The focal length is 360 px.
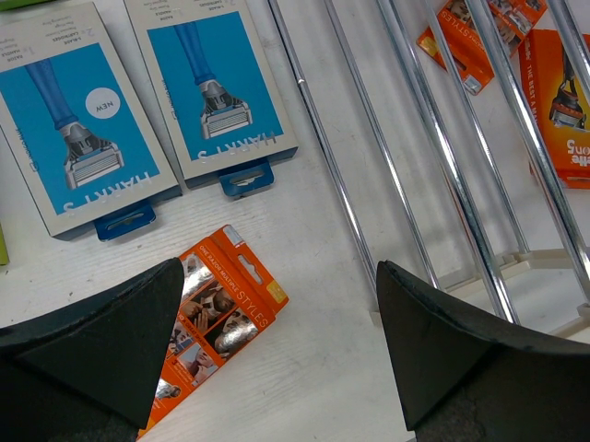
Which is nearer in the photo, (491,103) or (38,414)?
(38,414)

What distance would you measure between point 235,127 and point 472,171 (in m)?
0.273

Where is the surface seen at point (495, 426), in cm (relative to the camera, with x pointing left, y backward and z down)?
(-3.8, -6.7, 3.8)

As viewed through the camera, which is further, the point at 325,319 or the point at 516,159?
the point at 516,159

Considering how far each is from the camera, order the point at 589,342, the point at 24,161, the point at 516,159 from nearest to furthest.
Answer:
the point at 589,342 → the point at 24,161 → the point at 516,159

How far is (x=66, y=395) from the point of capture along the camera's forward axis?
0.244ft

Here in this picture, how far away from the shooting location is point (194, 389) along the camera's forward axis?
30.8 cm

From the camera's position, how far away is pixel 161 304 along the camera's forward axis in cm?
12.7

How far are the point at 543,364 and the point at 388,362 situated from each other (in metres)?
0.344

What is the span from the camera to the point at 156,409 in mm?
300

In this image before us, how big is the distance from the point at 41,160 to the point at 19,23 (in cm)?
12.4

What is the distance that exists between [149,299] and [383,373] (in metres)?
0.312

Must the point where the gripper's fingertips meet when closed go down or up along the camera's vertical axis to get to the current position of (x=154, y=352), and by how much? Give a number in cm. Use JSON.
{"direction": "down", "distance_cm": 2.5}

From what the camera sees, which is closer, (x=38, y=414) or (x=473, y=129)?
(x=38, y=414)

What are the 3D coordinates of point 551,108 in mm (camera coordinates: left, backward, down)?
(-302, -419, -137)

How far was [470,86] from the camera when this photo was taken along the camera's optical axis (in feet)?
1.394

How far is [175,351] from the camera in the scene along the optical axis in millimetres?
307

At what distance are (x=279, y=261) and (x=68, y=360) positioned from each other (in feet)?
0.944

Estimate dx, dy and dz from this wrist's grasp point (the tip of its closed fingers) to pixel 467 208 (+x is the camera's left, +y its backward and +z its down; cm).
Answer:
(-10.2, -5.0, -2.6)

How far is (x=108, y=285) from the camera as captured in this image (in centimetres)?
32.9

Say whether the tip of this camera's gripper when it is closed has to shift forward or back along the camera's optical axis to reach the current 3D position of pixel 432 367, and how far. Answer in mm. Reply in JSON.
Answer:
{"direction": "back", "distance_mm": 58}

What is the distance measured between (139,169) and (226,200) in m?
0.084

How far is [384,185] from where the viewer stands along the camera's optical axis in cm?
39.2

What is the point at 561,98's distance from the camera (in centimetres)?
42.2

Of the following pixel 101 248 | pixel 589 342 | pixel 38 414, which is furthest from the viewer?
pixel 101 248

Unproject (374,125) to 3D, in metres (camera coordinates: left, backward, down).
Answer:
(-0.089, -0.393, -0.108)

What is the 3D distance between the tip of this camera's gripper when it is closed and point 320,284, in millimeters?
222
